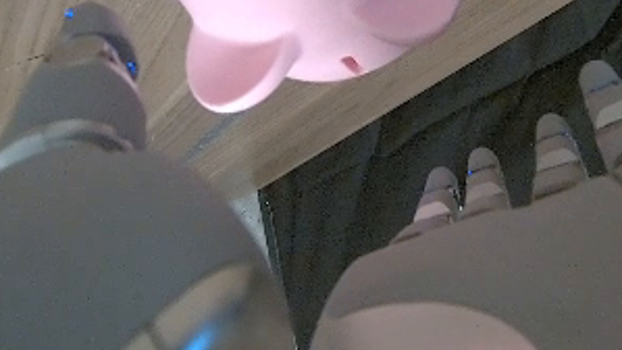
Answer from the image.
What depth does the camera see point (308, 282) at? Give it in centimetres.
95.2 cm
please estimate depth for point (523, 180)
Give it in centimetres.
55.0 cm
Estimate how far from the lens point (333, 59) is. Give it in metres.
0.156 m
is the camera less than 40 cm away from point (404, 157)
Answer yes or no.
No
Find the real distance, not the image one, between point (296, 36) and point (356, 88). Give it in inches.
16.9 in
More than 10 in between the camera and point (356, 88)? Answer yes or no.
Yes
